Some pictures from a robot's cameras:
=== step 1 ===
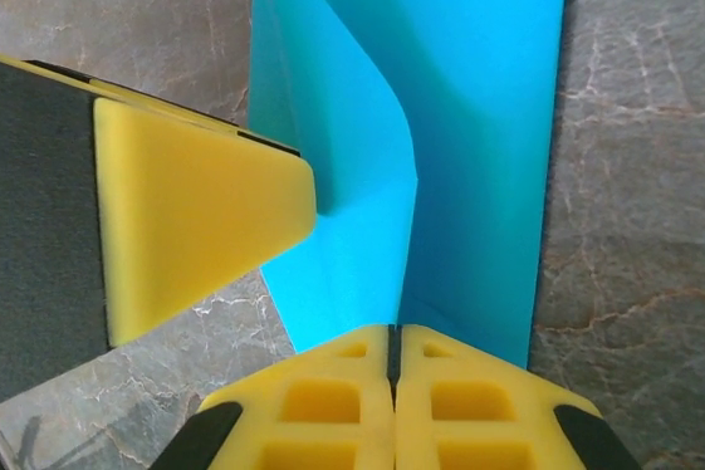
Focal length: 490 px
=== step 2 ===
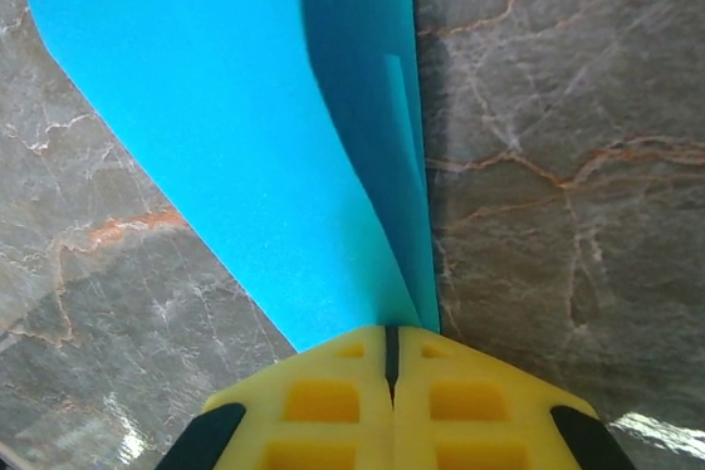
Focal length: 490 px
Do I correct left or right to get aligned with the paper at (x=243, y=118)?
left
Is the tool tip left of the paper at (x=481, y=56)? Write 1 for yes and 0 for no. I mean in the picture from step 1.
1
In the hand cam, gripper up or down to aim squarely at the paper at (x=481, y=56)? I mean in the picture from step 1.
up
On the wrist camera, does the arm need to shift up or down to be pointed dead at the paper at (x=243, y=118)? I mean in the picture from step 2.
up
